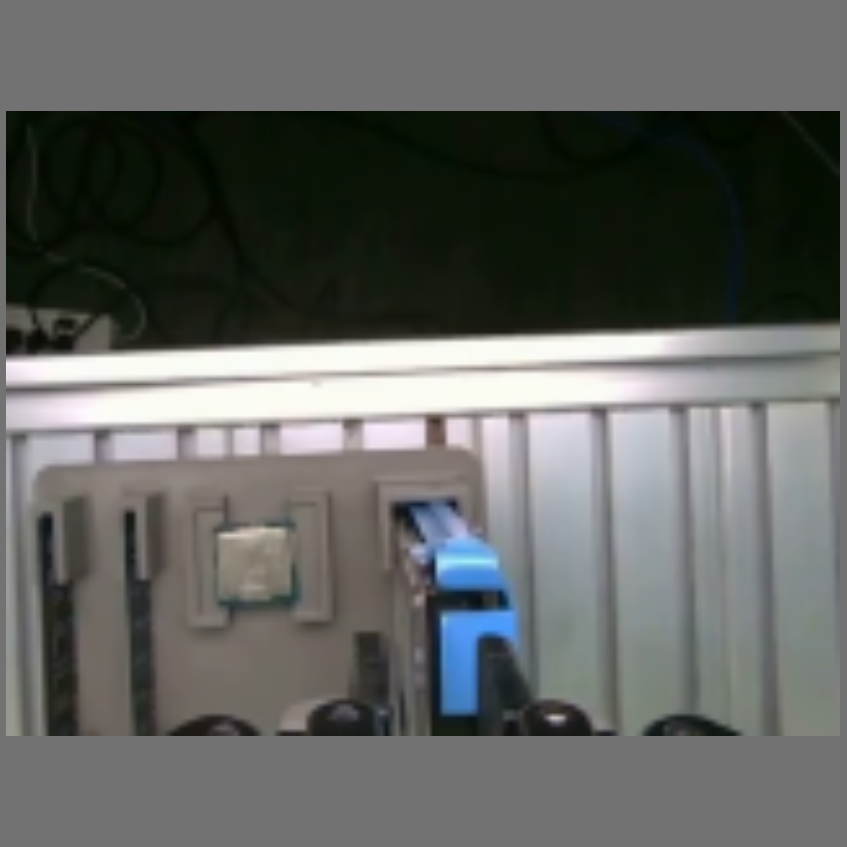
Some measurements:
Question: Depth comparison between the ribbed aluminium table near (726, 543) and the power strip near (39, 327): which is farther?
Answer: The power strip.

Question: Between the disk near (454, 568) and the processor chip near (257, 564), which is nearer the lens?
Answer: The disk.

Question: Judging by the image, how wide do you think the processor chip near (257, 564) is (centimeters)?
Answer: Approx. 3.7 cm.

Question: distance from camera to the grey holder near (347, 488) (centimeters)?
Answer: Approx. 33.7 cm.

